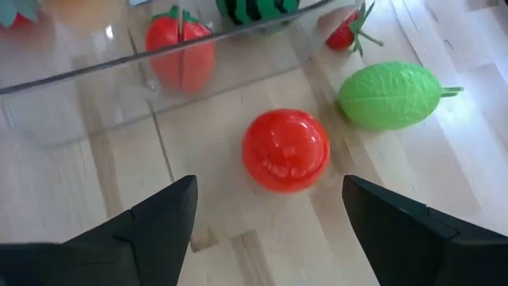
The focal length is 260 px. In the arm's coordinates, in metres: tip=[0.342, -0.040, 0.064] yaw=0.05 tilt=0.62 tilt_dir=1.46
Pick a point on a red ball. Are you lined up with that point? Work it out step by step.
Red ball: at (286, 151)
Spot straight below the gripper: (256, 194)
Gap right in the image ~ 0.013 m
Gap up in the image ~ 0.022 m
Image right, in the arm's axes = (cos(yaw), sin(yaw)) = (cos(0.05), sin(0.05)) = (0.999, 0.050)
Image up, in the arm's axes = (-sin(yaw), cos(yaw)) = (-0.050, 0.999)
Move = gap right * image right + gap up * image up = 0.013 * (0.999, 0.050) + 0.022 * (-0.050, 0.999) = (0.012, 0.023) m
Target = tip + move = (0.342, -0.040) + (0.012, 0.023) = (0.354, -0.017) m
Length of the move = sqrt(0.012**2 + 0.023**2) = 0.026 m
Lined up (within 0.02 m)? 0.026 >= 0.02, so no
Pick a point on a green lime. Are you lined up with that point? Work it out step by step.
Green lime: at (390, 94)
Spot straight below the gripper: (256, 194)
Gap right in the image ~ 0.082 m
Gap up in the image ~ 0.062 m
Image right, in the arm's axes = (cos(yaw), sin(yaw)) = (cos(0.05), sin(0.05)) = (0.999, 0.050)
Image up, in the arm's axes = (-sin(yaw), cos(yaw)) = (-0.050, 0.999)
Move = gap right * image right + gap up * image up = 0.082 * (0.999, 0.050) + 0.062 * (-0.050, 0.999) = (0.079, 0.066) m
Target = tip + move = (0.342, -0.040) + (0.079, 0.066) = (0.421, 0.026) m
Length of the move = sqrt(0.079**2 + 0.066**2) = 0.103 m
Lined up (within 0.02 m)? 0.103 >= 0.02, so no
